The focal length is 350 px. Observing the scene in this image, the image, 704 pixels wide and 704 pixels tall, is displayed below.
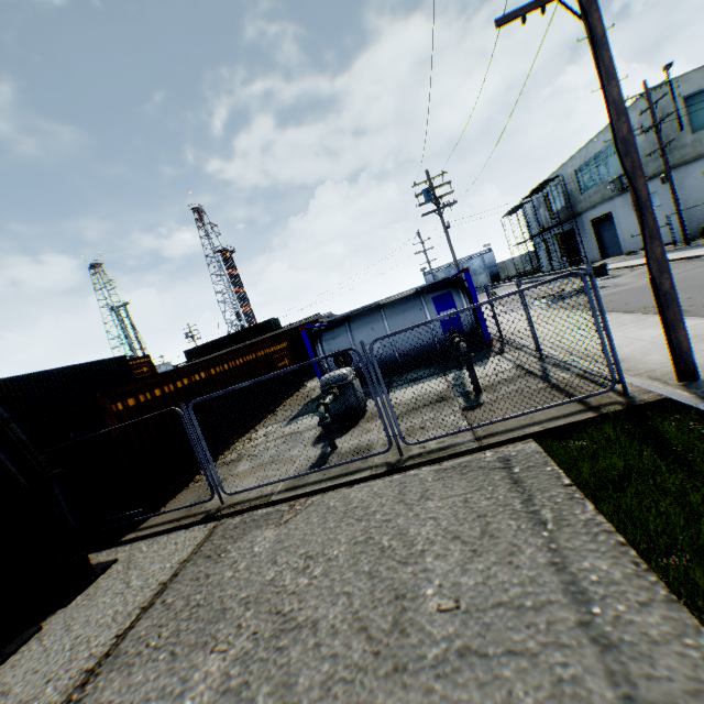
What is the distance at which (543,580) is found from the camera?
2.41 m

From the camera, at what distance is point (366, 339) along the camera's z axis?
1394 centimetres

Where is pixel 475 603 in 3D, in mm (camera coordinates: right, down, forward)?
(851, 1728, 2420)

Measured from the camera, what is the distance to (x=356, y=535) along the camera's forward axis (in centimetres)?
366

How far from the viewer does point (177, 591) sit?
379 centimetres

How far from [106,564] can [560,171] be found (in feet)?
144

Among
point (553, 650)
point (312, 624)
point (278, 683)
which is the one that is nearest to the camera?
point (553, 650)

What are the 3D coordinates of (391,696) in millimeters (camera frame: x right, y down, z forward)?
(225, 1988, 2029)

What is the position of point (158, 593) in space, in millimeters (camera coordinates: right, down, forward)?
(-2126, 2659, 3877)

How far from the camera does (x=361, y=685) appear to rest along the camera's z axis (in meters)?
2.15

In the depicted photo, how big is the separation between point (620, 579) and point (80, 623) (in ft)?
16.9

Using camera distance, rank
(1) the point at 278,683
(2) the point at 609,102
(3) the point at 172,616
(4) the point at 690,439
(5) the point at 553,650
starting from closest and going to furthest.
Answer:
(5) the point at 553,650 → (1) the point at 278,683 → (3) the point at 172,616 → (4) the point at 690,439 → (2) the point at 609,102

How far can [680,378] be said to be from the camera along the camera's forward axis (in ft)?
17.8

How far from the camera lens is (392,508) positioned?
3.90 metres

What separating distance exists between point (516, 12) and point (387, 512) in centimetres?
719

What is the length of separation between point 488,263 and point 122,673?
6221cm

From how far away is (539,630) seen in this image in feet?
6.88

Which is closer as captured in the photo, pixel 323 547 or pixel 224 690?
pixel 224 690

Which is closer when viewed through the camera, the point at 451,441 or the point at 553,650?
the point at 553,650

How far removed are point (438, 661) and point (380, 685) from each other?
38cm

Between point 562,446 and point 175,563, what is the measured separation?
539 cm

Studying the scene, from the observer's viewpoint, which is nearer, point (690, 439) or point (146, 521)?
point (690, 439)

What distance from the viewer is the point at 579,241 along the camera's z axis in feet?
119
